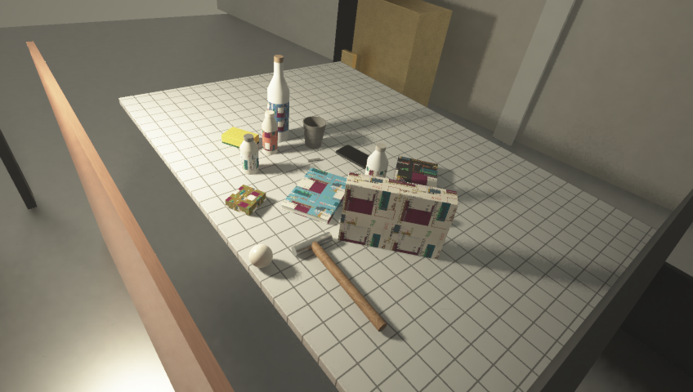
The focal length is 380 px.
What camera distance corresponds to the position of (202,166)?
122.5cm

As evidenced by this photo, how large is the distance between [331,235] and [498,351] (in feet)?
1.557

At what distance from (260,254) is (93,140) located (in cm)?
218.1

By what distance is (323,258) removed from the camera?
945 millimetres

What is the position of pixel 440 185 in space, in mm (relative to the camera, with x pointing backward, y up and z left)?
(-1294, 35, -320)

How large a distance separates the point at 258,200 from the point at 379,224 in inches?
14.17

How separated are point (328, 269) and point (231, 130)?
70.1cm

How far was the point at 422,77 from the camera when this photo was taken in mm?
2529

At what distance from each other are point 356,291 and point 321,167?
1.777 feet

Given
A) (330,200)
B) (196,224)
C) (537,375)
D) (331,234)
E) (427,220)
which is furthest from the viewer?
(196,224)

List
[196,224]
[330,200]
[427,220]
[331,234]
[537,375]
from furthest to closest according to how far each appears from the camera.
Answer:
[196,224], [330,200], [331,234], [427,220], [537,375]

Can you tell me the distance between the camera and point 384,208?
0.941 metres

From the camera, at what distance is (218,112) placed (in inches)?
59.92

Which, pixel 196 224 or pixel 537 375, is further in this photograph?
pixel 196 224

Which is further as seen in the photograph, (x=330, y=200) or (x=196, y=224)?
(x=196, y=224)

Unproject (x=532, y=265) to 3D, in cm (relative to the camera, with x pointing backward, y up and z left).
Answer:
(-104.3, -19.0, -51.2)

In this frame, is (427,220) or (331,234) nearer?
(427,220)

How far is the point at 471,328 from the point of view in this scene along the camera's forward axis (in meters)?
0.859

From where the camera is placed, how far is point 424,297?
913 mm

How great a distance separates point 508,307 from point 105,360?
54.69 inches

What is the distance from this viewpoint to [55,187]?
2.064 metres

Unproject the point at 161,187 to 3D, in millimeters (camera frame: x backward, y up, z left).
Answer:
(-2165, 49, 1058)

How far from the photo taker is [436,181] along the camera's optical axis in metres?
1.259
